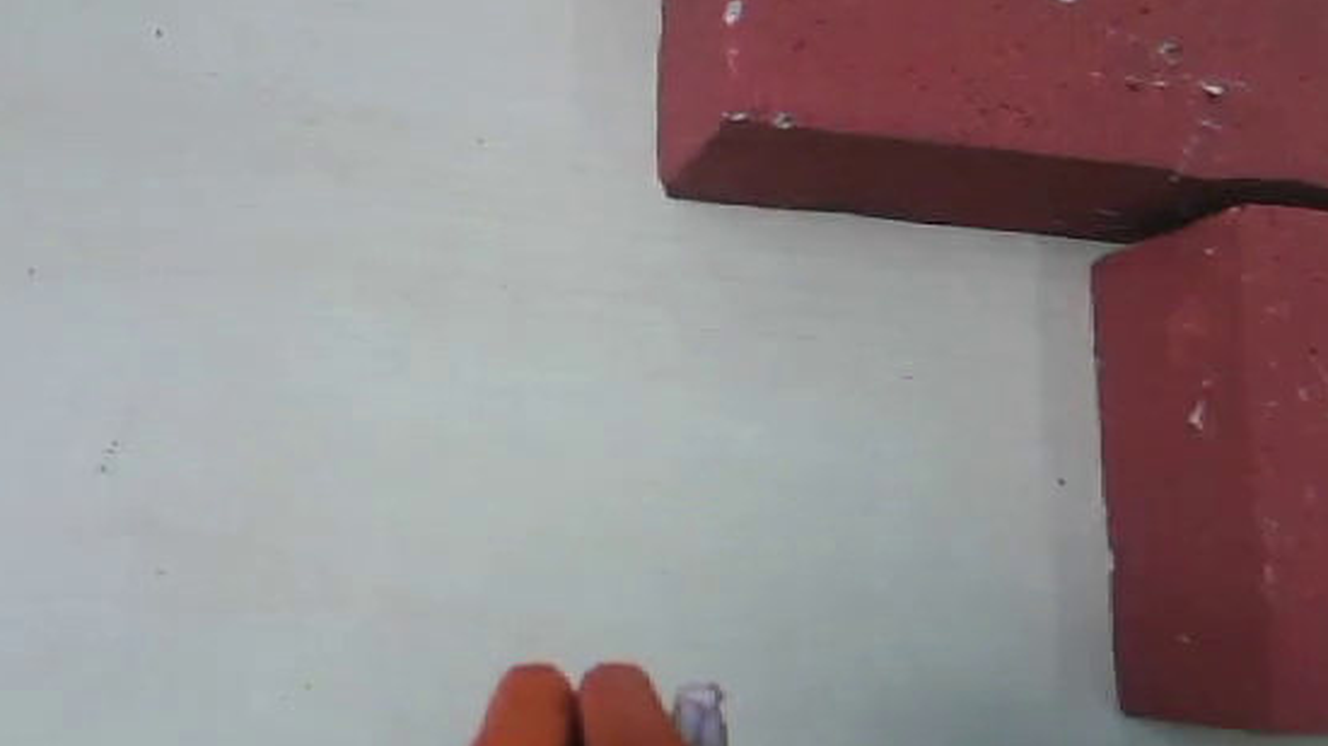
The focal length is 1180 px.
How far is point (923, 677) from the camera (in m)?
0.293
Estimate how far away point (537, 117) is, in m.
0.286
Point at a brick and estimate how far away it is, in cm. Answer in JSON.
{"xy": [1218, 315], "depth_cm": 27.8}
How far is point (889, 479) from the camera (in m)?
0.298
